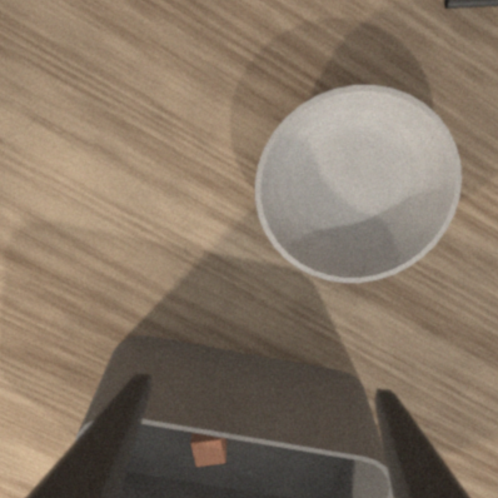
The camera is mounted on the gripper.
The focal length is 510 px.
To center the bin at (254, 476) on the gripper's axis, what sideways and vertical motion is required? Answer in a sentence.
Move 10 mm left and 228 mm down to align with the bin.
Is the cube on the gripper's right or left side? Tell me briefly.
Should be left.
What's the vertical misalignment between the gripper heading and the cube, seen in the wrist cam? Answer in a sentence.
Shift 187 mm down to line up.
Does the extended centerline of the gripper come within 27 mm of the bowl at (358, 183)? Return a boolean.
False
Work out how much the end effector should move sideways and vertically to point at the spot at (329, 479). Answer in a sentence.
Jog 41 mm right and 232 mm down.
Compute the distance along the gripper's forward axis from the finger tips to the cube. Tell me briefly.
About 162 mm, forward only.
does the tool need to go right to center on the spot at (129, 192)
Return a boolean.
False
